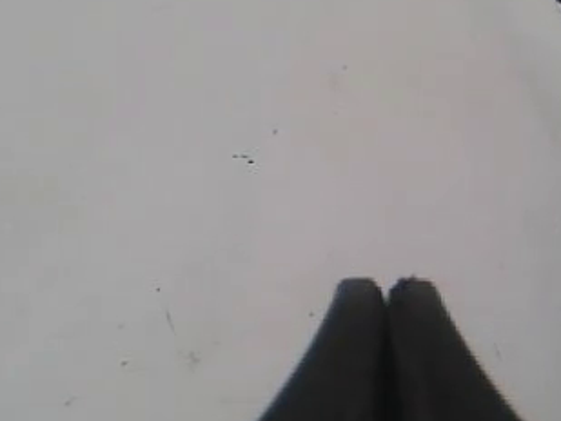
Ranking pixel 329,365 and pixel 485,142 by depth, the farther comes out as pixel 485,142.
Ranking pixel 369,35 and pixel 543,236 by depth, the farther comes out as pixel 369,35.
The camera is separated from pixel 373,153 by 31.4 centimetres.
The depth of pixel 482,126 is 31.4 centimetres.
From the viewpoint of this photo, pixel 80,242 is 30.9 centimetres away.
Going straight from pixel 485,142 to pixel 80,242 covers 14.1 centimetres.
